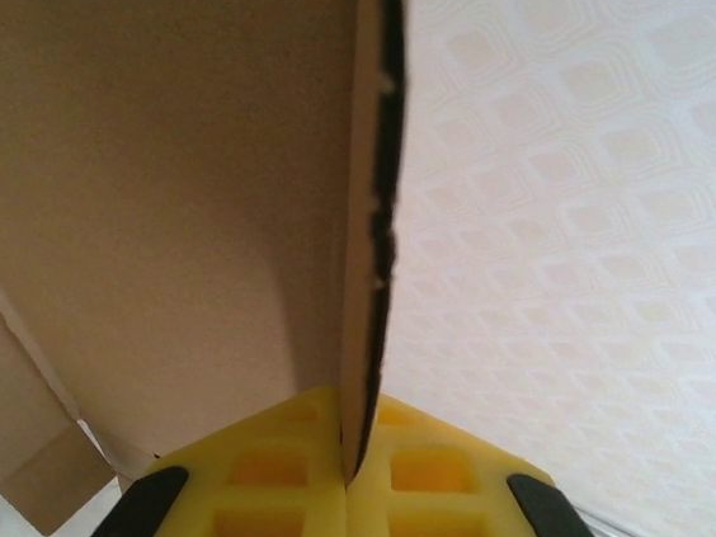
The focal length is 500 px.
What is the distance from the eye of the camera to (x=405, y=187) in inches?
16.40

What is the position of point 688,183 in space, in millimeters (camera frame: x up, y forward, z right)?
(50, 297, 196)

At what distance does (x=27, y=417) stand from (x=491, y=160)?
0.32 m

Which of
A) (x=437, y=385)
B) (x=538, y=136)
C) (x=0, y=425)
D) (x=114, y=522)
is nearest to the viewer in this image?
(x=114, y=522)

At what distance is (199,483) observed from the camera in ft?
0.20

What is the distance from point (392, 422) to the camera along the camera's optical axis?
7.9 centimetres

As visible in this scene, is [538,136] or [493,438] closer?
[538,136]

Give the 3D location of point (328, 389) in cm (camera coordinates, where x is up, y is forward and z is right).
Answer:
(-2.2, 9.1, -0.6)

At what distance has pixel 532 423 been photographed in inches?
23.51

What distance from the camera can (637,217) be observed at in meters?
0.33

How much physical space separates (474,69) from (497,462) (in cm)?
29.2

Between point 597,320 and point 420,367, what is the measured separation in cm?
26.2

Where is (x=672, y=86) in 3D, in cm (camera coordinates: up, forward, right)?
(9.6, 26.5, 16.6)

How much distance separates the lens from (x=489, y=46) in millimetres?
297

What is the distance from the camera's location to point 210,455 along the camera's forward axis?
67 millimetres

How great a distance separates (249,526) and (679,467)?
592 millimetres

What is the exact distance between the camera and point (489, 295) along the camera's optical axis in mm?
463

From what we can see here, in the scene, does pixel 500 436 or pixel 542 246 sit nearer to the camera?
pixel 542 246

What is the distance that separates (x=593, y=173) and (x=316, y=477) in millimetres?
316

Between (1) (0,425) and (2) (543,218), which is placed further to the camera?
(2) (543,218)

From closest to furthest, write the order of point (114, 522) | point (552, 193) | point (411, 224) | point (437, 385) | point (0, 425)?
point (114, 522) < point (0, 425) < point (552, 193) < point (411, 224) < point (437, 385)

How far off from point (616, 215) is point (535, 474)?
0.32 m

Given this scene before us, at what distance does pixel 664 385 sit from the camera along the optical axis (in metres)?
0.43
